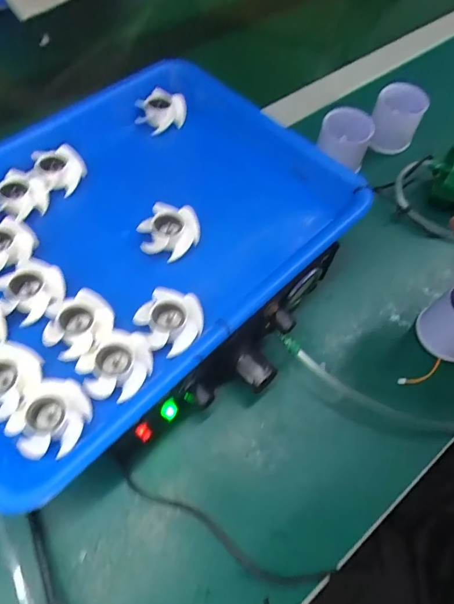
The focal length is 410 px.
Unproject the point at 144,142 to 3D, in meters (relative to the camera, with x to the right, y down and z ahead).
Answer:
(-0.077, -0.150, 0.381)

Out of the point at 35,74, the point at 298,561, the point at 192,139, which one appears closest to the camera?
the point at 298,561

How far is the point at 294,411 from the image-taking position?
13.08 inches

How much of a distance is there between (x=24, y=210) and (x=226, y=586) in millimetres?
311

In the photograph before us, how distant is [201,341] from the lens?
0.863 feet

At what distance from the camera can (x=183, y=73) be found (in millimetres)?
381

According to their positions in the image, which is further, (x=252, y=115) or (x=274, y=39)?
(x=274, y=39)

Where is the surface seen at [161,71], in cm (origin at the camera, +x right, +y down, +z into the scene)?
(-6.1, -21.6, 38.0)

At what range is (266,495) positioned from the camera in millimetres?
306

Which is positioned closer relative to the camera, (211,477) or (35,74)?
(211,477)

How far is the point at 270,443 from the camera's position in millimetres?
323

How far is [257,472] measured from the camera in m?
0.313

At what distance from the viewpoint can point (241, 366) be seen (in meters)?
0.306

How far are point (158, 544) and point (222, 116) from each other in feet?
1.158

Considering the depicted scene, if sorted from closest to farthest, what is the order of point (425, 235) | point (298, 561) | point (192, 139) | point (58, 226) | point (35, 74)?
point (298, 561), point (58, 226), point (192, 139), point (425, 235), point (35, 74)

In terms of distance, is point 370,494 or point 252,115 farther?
point 252,115

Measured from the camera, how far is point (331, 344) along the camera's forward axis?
1.175 ft

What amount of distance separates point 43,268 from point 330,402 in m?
0.243

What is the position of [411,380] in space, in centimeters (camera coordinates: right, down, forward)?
(15.7, 6.7, 34.6)

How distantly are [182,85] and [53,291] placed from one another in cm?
23.6

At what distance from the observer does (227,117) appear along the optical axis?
1.219 ft

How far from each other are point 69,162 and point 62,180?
18 mm

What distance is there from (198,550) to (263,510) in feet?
0.175
